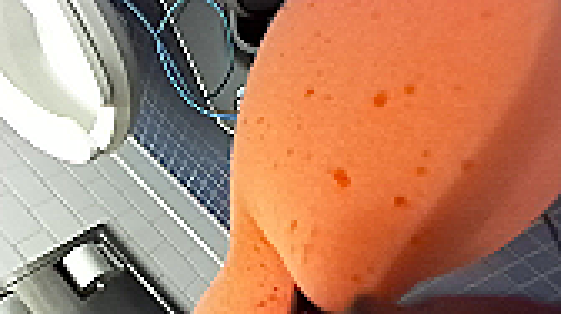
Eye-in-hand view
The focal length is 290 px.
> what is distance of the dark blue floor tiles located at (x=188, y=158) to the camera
The camera is separated from the dark blue floor tiles located at (x=188, y=158) by 1015mm.
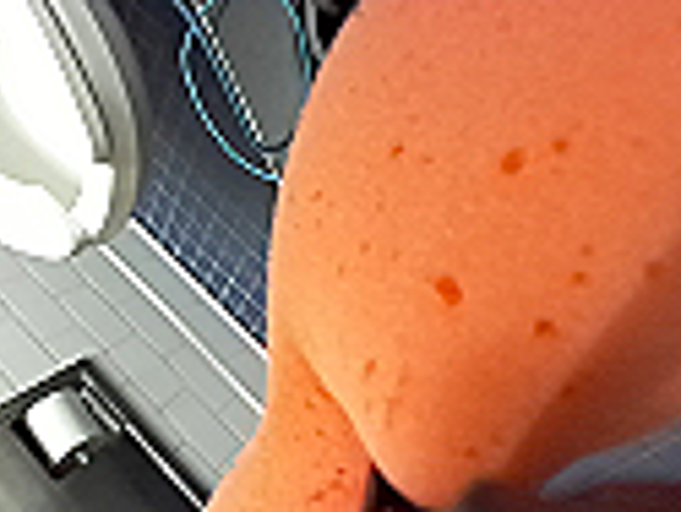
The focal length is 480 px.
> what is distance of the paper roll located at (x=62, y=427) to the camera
The camera is separated from the paper roll located at (x=62, y=427) by 793mm.
